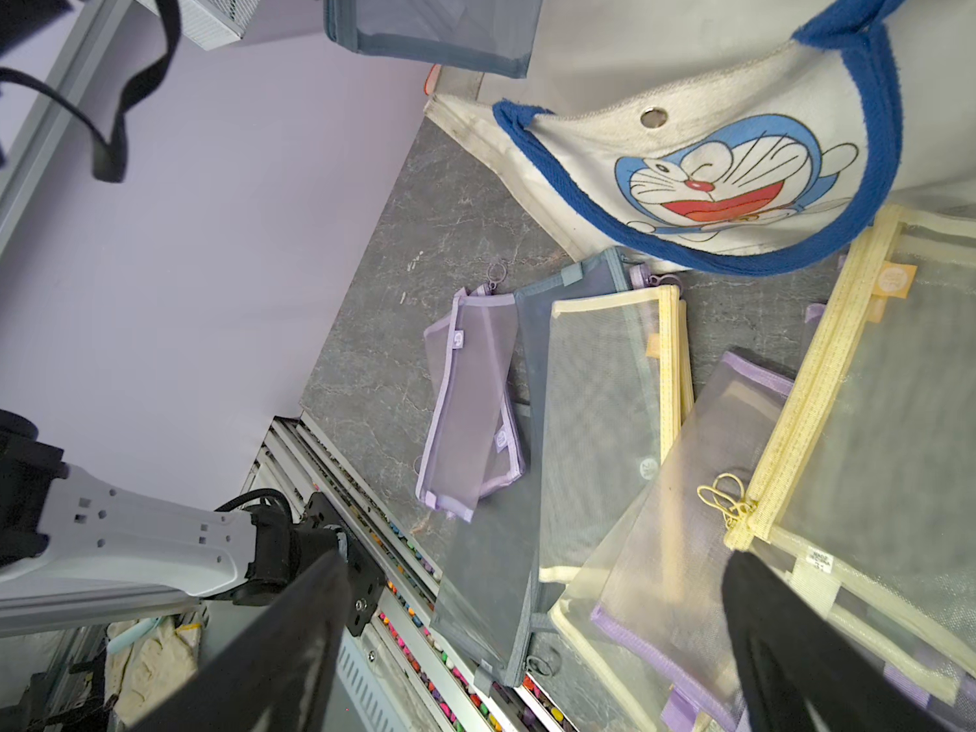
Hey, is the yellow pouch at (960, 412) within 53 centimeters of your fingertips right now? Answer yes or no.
Yes.
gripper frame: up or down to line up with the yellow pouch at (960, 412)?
Down.
